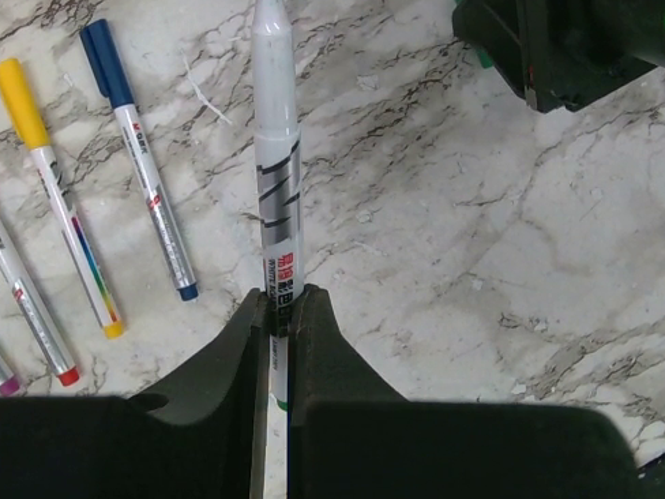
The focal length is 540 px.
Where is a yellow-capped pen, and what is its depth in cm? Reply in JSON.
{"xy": [11, 81], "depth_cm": 24.6}
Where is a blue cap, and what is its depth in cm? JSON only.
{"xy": [96, 36], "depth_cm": 24.7}
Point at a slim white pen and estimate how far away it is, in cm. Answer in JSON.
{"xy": [277, 131], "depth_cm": 10.8}
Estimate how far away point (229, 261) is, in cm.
27.7
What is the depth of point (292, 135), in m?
0.110
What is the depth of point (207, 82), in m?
0.264
